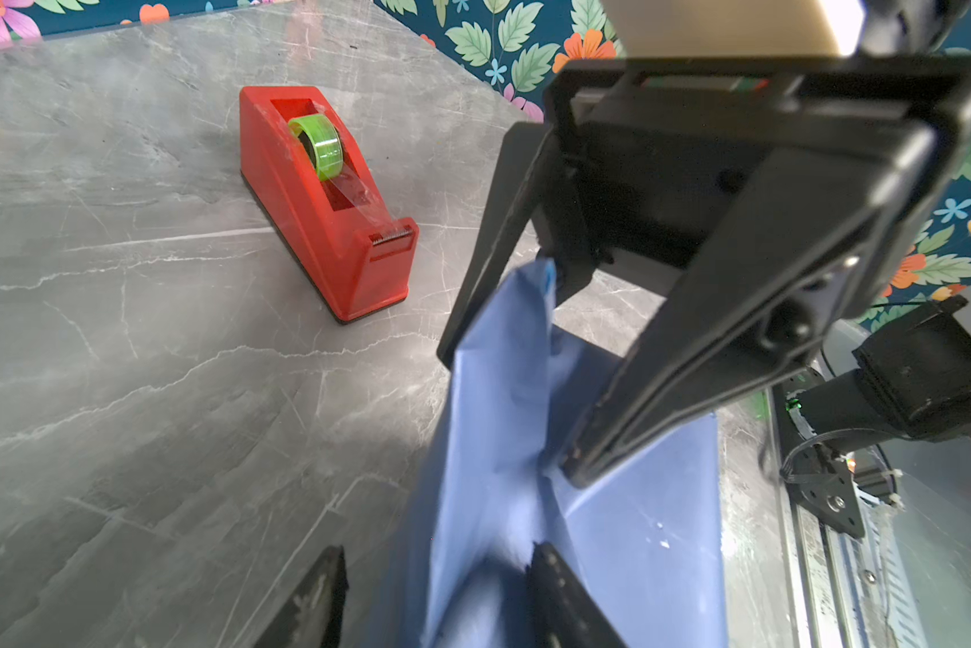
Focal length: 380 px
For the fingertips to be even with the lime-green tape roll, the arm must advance 22.0 centimetres.
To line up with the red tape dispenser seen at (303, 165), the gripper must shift left.
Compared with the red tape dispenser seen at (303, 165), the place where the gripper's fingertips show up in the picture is lower.
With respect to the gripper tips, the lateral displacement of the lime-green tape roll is 7.7 centimetres to the left.
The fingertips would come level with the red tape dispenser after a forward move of 20.7 centimetres.
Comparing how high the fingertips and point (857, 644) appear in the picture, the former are higher.
